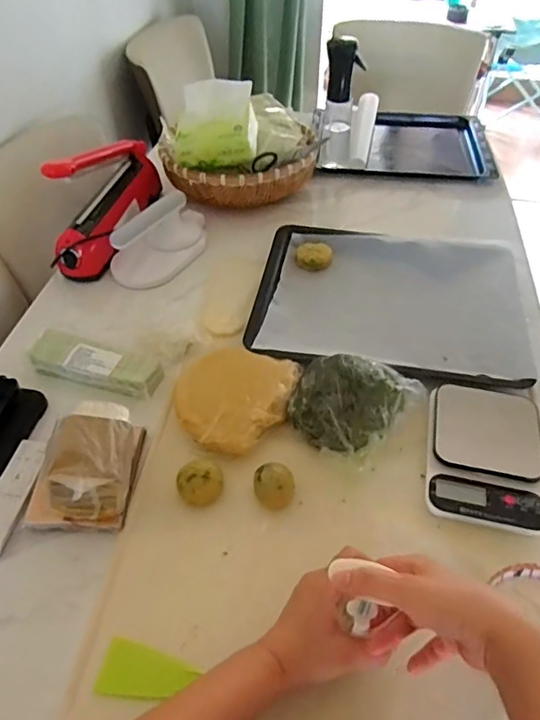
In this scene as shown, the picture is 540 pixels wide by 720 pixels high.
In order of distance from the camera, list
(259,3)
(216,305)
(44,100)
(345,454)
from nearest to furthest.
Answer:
(345,454) < (216,305) < (44,100) < (259,3)

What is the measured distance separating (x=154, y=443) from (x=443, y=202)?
29.14 inches

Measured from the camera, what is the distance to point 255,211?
100.5cm

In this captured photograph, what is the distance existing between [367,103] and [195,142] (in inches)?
21.84

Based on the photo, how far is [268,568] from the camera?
54.7 centimetres

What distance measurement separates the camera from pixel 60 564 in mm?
545

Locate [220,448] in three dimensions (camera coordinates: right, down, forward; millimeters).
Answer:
(-58, 104, 612)

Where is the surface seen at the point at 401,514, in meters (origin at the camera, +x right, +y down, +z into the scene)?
(0.147, 0.173, 0.584)

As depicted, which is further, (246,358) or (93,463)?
(246,358)

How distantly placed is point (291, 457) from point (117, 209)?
557 millimetres

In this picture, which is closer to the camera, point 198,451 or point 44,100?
point 198,451

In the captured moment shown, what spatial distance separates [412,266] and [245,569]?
1.782 feet

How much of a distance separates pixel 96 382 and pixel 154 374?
0.247 ft

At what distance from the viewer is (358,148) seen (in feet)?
3.667

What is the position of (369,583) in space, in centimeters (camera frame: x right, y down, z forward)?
(7.3, 16.3, 38.0)

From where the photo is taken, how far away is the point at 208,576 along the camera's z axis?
53.9cm

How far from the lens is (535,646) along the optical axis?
32.0 cm

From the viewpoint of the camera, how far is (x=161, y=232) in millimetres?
886

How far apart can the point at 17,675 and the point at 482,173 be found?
3.703 ft

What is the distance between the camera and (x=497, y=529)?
22.20 inches

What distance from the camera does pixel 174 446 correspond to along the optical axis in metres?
0.639

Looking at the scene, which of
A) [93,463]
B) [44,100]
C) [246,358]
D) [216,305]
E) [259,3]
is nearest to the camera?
[93,463]
